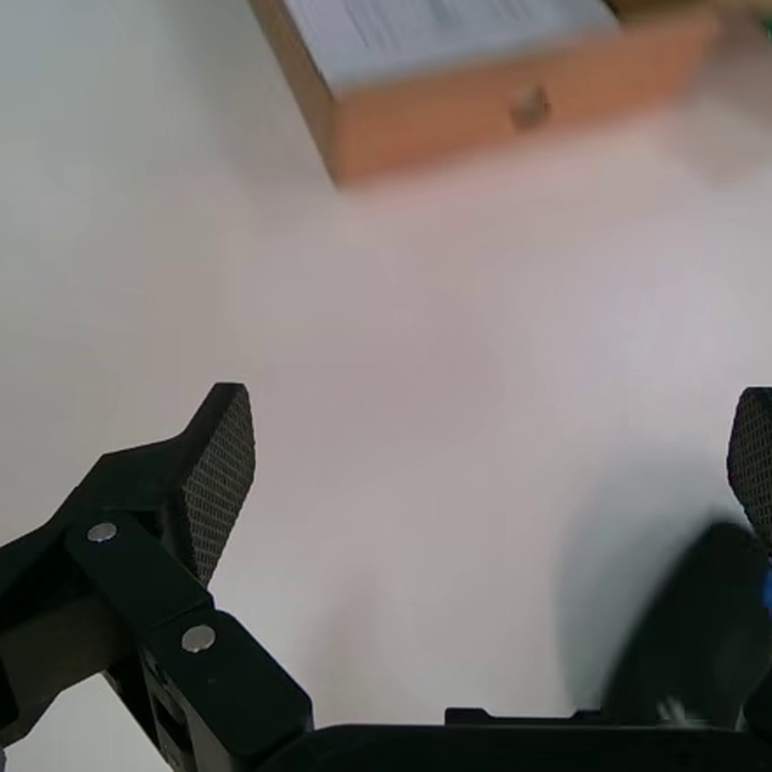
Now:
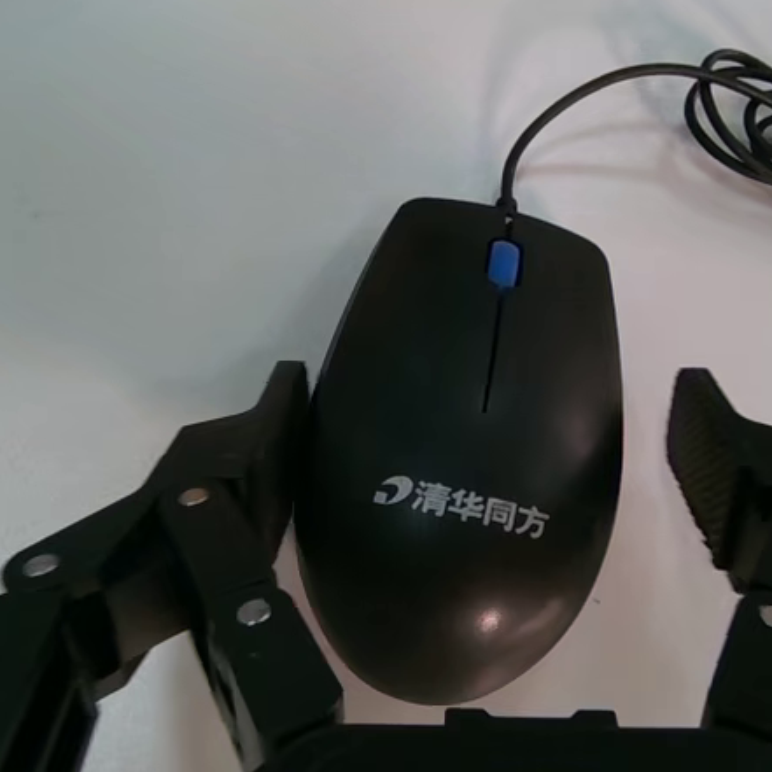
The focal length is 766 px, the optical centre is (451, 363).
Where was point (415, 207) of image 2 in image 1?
[729, 526]
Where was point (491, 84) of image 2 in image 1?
out of view
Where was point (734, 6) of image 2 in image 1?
out of view
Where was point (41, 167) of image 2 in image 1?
[492, 416]
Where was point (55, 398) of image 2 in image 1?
[480, 578]
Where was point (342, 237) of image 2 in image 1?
[664, 515]
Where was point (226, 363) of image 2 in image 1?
[581, 585]
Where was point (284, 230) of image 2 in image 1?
[629, 500]
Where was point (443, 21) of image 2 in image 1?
[758, 366]
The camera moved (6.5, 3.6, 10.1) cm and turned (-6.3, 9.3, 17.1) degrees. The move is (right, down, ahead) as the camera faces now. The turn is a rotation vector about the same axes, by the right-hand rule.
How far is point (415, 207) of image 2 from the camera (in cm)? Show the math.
Match in image 1: (729, 526)
Lens distortion: small
With the camera's turn undone = (729, 526) rotated by (6.3, -9.3, -17.1) degrees = (615, 370)
Parallax in x = 615 − 415 = 200 px
Pixels from centre = 615 − 451 = 164 px
Depth = (focal length × move right − pixels from centre × move ahead) ÷ parallax = (766 × 6.5 − 164 × 10.1) ÷ 200 = (4979 − 1656.4) ÷ 200 = 3322.6 ÷ 200 = 16.6 cm
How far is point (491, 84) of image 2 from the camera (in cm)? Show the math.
Match in image 1: out of view, so can't triangulate
Estimated depth ≈ 21.1 cm
